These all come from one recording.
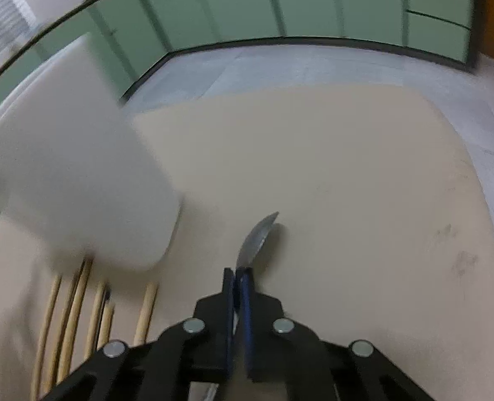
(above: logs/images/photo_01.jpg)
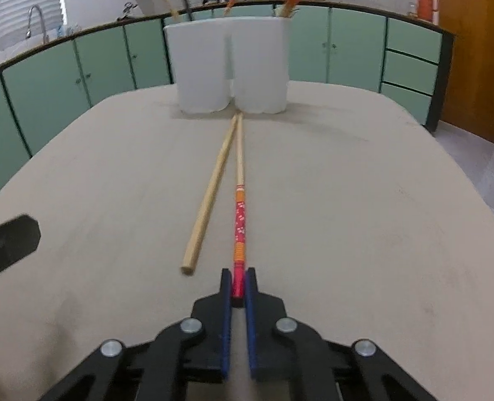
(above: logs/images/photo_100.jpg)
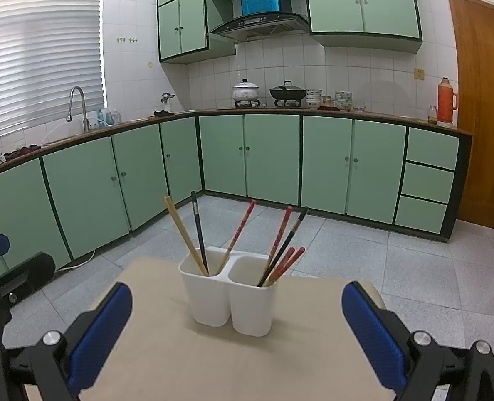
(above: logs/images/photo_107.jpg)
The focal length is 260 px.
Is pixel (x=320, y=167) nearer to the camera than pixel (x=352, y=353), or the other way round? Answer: pixel (x=352, y=353)
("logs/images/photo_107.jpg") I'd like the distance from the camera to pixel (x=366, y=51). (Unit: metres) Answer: 1.688
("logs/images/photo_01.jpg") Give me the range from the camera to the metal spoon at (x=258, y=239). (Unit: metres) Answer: 0.131
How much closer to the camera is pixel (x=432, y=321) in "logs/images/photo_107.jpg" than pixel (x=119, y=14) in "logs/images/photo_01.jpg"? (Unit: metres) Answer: 0.350
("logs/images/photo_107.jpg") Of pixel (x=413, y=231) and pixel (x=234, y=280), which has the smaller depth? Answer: pixel (x=234, y=280)
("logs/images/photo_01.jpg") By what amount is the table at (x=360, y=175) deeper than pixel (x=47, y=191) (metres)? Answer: 0.068
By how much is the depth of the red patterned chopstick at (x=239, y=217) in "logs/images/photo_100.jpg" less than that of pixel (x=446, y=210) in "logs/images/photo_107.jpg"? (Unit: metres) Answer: 1.181
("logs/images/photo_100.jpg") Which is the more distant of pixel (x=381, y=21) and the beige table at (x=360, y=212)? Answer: pixel (x=381, y=21)
